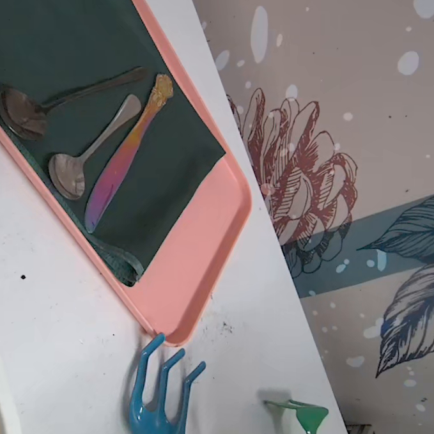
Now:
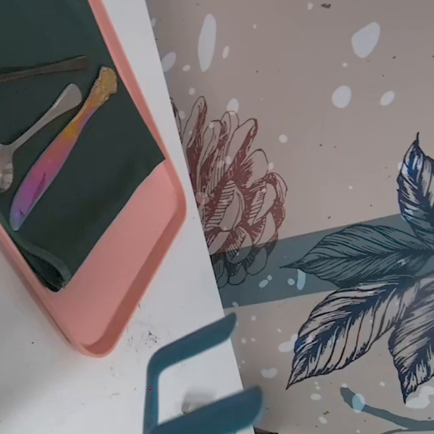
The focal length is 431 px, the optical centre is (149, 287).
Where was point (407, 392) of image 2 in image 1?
out of view
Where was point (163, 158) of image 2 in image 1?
[224, 153]
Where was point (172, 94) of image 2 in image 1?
[229, 90]
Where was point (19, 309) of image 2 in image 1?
[99, 305]
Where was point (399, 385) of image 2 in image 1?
out of view
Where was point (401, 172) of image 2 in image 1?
out of view
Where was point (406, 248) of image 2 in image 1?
out of view
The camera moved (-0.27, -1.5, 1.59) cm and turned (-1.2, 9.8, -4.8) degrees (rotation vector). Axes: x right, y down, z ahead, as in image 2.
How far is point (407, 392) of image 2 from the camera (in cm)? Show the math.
Match in image 1: out of view, so can't triangulate
Estimated depth ≈ 61.1 cm
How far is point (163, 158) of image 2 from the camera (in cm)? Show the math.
Match in image 1: (224, 153)
Lens distortion: small, but non-square pixels can throw off triangulation
Estimated depth ≈ 49.2 cm
